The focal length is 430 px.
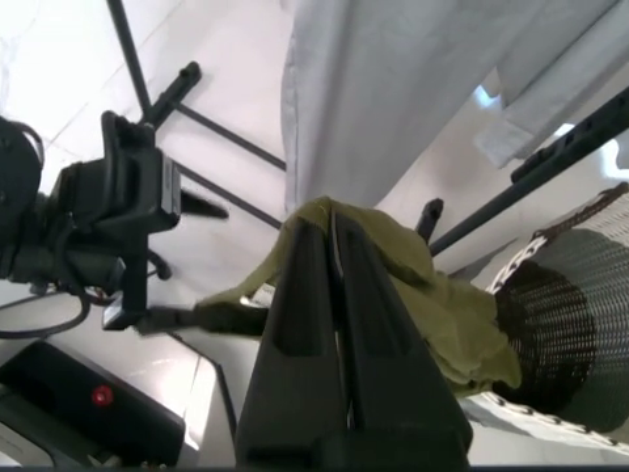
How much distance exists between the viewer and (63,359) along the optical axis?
0.601m

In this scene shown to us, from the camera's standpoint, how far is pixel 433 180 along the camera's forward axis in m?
1.124

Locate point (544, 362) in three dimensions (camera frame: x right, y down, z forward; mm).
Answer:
(496, 274, 945)

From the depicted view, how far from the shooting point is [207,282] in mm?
920

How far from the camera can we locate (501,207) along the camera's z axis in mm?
672

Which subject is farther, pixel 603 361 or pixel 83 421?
pixel 603 361

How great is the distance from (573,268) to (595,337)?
6.02 inches

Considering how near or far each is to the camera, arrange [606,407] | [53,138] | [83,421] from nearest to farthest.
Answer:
1. [83,421]
2. [606,407]
3. [53,138]

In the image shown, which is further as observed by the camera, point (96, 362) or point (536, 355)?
point (536, 355)

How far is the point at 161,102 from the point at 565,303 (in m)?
1.032

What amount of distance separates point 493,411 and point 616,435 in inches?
7.72

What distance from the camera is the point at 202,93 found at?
108.0 centimetres

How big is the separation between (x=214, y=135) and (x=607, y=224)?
32.91 inches

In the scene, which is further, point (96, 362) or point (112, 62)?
point (112, 62)

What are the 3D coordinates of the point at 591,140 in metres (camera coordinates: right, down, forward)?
(0.318, -0.110, 0.506)

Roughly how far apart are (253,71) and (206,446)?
917mm

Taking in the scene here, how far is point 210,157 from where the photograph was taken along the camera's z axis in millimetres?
1021

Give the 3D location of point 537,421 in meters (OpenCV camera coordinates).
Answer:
(0.279, 0.233, 0.546)

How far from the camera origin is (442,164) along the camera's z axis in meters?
1.145

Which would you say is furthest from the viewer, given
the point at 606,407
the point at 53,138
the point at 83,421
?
the point at 53,138

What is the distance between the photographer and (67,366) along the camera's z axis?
0.597m

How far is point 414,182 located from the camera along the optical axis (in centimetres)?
111.0

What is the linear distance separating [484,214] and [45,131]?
97.3 cm
